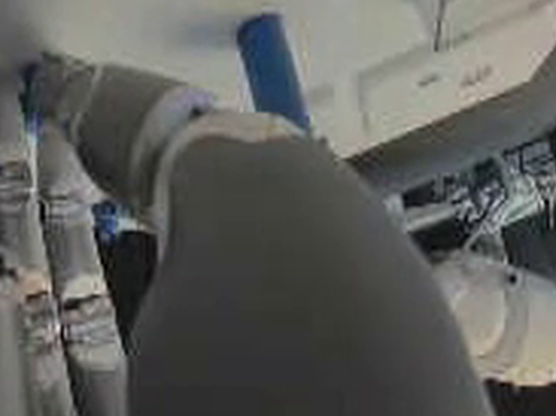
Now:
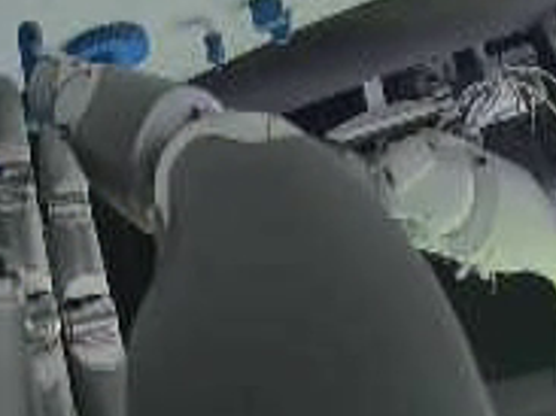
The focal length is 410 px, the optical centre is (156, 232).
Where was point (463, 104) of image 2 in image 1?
[481, 207]
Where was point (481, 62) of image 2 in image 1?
[499, 166]
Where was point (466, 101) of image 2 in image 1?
[484, 203]
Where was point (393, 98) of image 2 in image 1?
[412, 204]
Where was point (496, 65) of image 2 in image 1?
[512, 164]
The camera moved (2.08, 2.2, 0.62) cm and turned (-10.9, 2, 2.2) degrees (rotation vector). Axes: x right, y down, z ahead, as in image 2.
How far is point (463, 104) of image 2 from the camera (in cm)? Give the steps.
In image 1: (481, 207)
Lens distortion: too large to triangulate
Estimated depth ≈ 125.0 cm
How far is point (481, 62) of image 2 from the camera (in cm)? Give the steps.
In image 1: (499, 166)
Lens distortion: too large to triangulate
Estimated depth ≈ 107.5 cm
